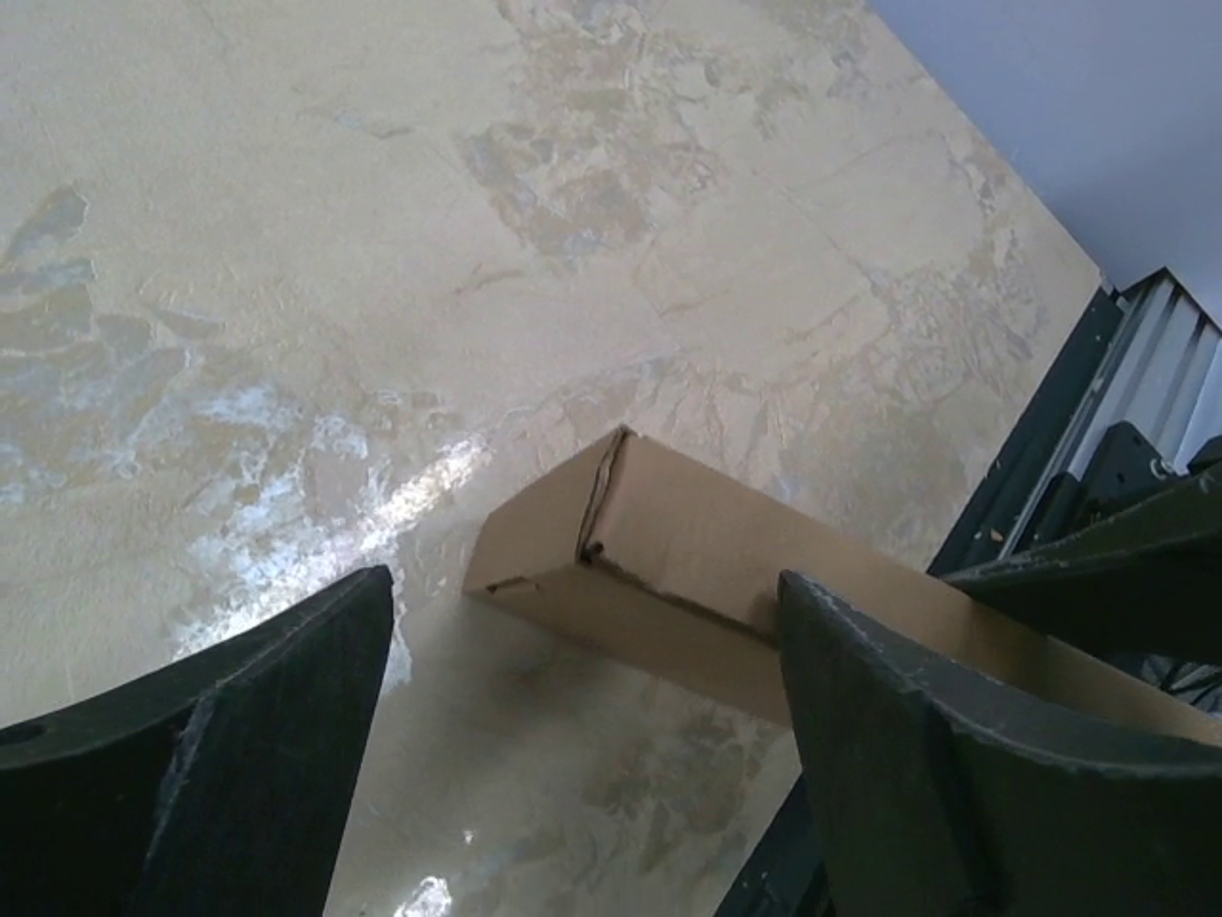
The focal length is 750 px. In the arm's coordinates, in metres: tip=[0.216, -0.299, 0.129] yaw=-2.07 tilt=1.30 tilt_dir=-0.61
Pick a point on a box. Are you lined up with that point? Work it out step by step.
Box: pixel (638, 553)
Spot straight below the gripper: (582, 587)
Offset right in the image: about 0.008 m
Offset up in the image: about 0.006 m
Image right, in the arm's axes = (cos(yaw), sin(yaw)) = (cos(-2.07), sin(-2.07)) = (-0.479, -0.878)
Image up, in the arm's axes = (-sin(yaw), cos(yaw)) = (0.878, -0.479)
Move = offset right * image right + offset up * image up = 0.008 * (-0.479, -0.878) + 0.006 * (0.878, -0.479) = (0.001, -0.010) m
Target = tip + move = (0.216, -0.299) + (0.001, -0.010) = (0.217, -0.309) m
Distance to move = sqrt(0.001^2 + (-0.010)^2) = 0.010 m
Lined up (within 0.02 m)? 0.010 < 0.02, so yes
